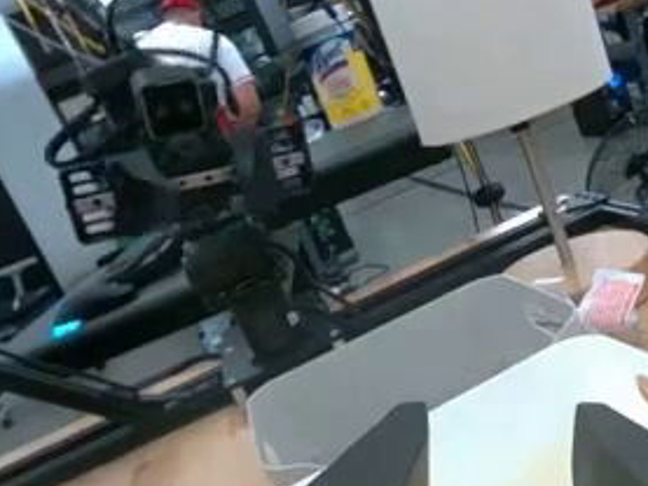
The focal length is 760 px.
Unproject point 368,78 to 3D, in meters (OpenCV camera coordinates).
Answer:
(0.089, -0.308, 1.463)

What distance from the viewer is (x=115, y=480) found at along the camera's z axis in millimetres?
705

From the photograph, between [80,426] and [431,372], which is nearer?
[431,372]

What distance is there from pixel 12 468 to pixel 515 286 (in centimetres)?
58.0

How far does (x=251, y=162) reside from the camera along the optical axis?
577 mm

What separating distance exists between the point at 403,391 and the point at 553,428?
16.5 cm

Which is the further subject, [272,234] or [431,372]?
[272,234]

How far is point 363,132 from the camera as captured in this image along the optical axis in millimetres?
1248

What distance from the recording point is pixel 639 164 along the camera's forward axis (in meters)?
3.096

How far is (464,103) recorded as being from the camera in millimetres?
562

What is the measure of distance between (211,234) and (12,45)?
17.085ft

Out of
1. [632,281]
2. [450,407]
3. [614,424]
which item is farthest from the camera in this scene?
[632,281]

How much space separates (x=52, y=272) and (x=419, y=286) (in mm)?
5030

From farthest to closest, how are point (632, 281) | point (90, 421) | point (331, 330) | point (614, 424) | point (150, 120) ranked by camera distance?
point (90, 421) > point (331, 330) > point (150, 120) > point (632, 281) > point (614, 424)

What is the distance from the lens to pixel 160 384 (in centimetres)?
91.7

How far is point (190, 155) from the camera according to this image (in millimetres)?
604

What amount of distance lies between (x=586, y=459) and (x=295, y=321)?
69.3cm

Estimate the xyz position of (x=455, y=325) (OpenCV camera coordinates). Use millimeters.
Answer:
(93, 58, 524)

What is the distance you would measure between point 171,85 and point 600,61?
318 millimetres

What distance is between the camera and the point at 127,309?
1124 millimetres

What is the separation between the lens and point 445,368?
0.526 m

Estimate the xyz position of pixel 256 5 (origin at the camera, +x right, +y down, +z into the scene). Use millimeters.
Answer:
(-92, -340, 1153)

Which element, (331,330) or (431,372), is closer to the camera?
(431,372)
